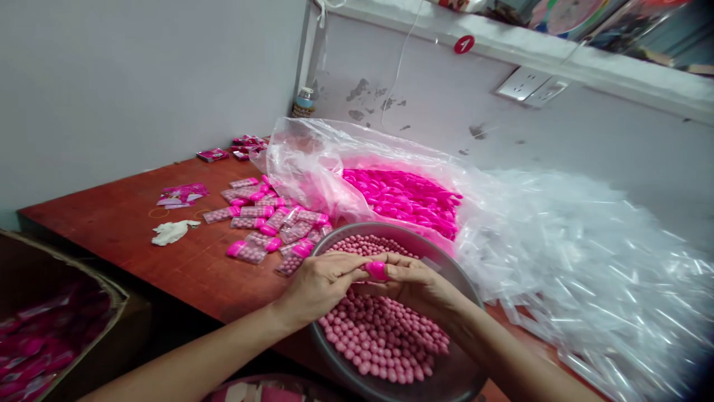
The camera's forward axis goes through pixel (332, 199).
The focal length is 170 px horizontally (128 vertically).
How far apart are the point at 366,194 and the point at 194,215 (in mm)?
408

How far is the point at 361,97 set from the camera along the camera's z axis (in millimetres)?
716

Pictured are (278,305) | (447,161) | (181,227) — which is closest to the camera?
(278,305)

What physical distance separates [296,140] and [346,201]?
315 millimetres

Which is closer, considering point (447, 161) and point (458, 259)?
point (458, 259)

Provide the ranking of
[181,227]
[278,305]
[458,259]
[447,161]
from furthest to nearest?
[447,161], [458,259], [181,227], [278,305]

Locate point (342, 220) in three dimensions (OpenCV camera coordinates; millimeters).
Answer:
(25, 69, 431)

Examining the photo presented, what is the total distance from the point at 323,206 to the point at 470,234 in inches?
15.00

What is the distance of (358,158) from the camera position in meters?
0.59

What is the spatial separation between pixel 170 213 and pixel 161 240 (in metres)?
0.09

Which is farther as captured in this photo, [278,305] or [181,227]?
[181,227]

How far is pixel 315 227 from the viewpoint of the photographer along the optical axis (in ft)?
1.34

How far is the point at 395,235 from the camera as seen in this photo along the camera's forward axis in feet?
1.29

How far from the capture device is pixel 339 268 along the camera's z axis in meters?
0.20

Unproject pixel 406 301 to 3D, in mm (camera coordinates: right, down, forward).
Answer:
(97, 177, 227)

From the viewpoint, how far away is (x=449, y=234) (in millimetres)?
463

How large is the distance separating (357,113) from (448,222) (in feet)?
2.28

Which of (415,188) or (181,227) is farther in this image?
(415,188)

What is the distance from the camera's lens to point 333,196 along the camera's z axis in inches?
16.38

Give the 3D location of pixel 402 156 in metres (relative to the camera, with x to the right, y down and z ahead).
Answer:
(0.198, -0.163, 0.487)

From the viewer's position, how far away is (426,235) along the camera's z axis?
386mm

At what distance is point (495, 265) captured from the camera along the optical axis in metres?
0.38

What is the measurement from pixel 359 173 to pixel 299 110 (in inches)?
19.96
